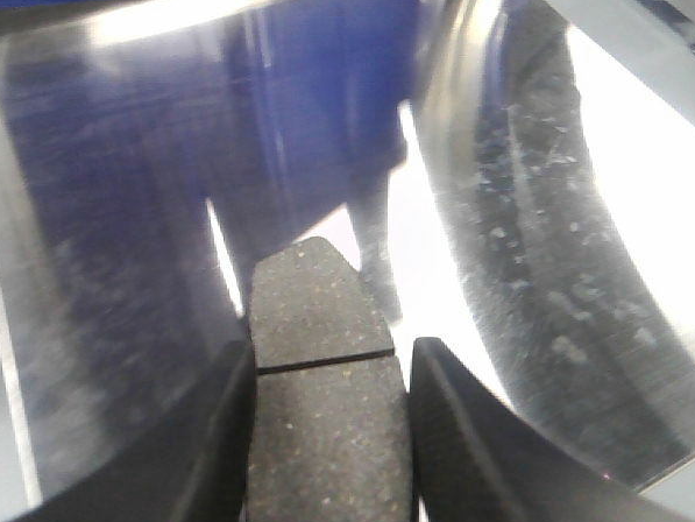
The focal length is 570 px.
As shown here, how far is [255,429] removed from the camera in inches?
4.62

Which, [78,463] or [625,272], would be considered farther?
[625,272]

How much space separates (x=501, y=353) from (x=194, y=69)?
0.327 meters

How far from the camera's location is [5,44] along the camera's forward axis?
0.445m

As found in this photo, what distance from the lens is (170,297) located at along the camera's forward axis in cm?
34.5

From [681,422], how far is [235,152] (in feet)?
1.127

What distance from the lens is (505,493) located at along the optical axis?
0.225 ft

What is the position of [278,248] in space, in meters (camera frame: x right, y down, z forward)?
(-0.046, -0.008, 0.380)

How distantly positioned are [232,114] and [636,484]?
0.365 metres

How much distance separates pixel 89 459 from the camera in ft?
0.939

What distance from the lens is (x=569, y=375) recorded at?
36.8 centimetres

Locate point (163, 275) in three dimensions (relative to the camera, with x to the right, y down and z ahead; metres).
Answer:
(-0.113, 0.009, 0.354)

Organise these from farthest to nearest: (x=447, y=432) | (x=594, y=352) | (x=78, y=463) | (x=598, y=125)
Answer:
(x=598, y=125), (x=594, y=352), (x=78, y=463), (x=447, y=432)

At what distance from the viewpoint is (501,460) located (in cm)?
7.6

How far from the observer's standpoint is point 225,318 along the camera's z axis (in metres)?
0.345

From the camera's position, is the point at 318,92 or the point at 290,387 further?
the point at 318,92

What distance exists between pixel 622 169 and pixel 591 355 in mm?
193

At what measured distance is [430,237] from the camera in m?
0.412

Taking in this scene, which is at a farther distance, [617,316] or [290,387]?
[617,316]

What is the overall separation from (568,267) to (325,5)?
33.6 centimetres

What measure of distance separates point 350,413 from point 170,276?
0.261m

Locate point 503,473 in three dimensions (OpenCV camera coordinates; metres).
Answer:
(0.019, 0.026, 0.073)

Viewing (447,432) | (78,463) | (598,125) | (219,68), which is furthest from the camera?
(598,125)
